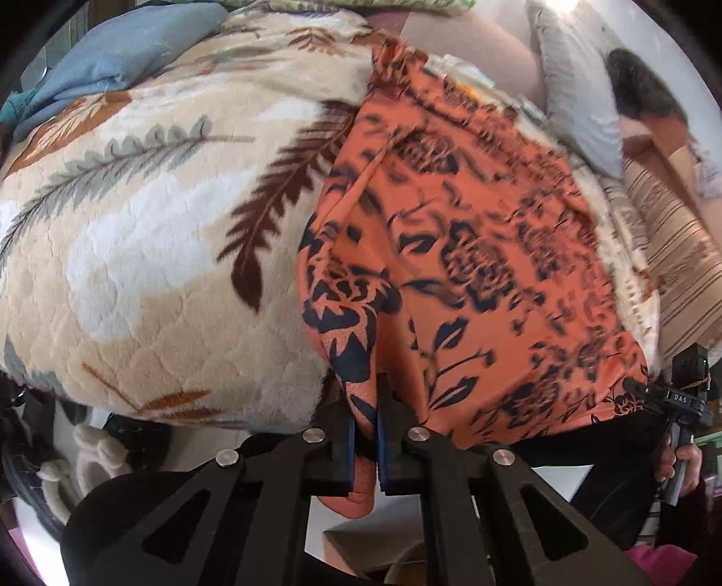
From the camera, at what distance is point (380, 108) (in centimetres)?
19.5

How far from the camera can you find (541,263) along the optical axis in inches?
8.69

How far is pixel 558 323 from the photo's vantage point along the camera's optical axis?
204 mm

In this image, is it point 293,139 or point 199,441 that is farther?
point 199,441

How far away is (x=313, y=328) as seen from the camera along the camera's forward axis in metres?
0.106

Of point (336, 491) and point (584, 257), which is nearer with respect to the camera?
point (336, 491)

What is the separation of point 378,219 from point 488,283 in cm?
9.1

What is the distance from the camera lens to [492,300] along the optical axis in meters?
0.180

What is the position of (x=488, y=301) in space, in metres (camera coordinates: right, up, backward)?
(0.089, 0.006, -0.178)

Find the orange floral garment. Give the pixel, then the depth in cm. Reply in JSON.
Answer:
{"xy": [451, 270], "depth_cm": 17.1}

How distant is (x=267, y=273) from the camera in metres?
0.137

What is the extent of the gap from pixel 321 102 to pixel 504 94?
1.941 feet

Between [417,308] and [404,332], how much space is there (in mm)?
28

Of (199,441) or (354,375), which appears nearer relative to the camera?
(354,375)

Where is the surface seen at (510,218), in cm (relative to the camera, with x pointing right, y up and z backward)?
(14.2, 8.7, -22.3)

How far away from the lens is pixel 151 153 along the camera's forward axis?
0.423 ft

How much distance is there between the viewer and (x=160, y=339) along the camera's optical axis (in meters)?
0.113

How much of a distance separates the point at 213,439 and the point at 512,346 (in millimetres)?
517

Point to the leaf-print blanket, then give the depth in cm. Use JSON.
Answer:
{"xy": [158, 226], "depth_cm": 12.1}
